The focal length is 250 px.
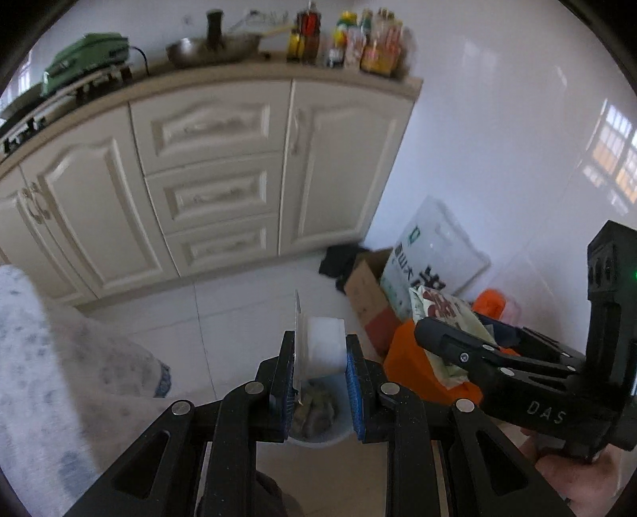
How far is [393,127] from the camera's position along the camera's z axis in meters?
0.583

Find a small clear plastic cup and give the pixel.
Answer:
(323, 346)

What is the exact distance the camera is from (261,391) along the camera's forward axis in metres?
0.076

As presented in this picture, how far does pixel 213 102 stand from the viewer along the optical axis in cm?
38.9

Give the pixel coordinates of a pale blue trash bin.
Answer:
[319,414]

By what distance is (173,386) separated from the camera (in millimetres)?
691

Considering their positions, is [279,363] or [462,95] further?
[462,95]

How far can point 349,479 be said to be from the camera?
0.597 m

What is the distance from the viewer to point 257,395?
0.074 meters

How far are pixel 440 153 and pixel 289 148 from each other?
0.410 m

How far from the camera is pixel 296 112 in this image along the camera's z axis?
0.478 m

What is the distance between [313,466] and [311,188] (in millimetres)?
818

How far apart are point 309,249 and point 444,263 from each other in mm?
465

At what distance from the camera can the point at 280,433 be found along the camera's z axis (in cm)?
6.6

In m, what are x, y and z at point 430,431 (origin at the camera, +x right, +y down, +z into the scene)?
(0.035, 0.048, 0.065)

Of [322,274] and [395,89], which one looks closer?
[395,89]

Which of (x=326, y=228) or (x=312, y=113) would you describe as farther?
(x=326, y=228)

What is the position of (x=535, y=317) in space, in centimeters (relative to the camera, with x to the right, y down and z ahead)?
(48.0, 8.5, 40.9)

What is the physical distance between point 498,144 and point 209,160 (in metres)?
0.680
